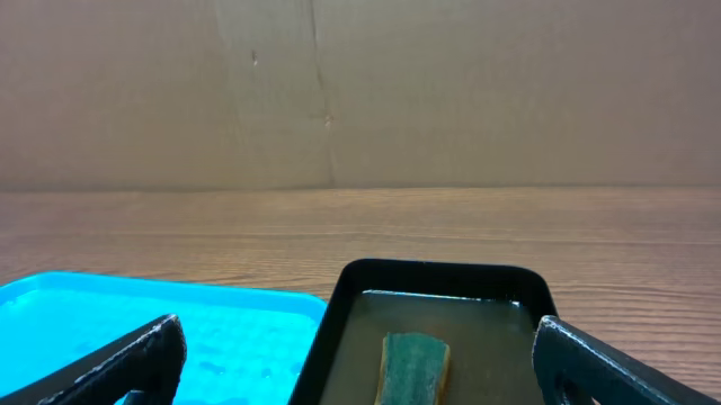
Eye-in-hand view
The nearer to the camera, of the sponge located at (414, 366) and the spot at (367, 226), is the sponge located at (414, 366).
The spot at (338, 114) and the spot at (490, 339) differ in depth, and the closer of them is the spot at (490, 339).
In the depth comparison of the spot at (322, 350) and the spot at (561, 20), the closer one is the spot at (322, 350).
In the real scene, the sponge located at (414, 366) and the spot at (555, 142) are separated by 469 millimeters, point to point.
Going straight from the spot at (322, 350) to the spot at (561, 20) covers 531 millimeters.
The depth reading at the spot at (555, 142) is 579 millimeters.
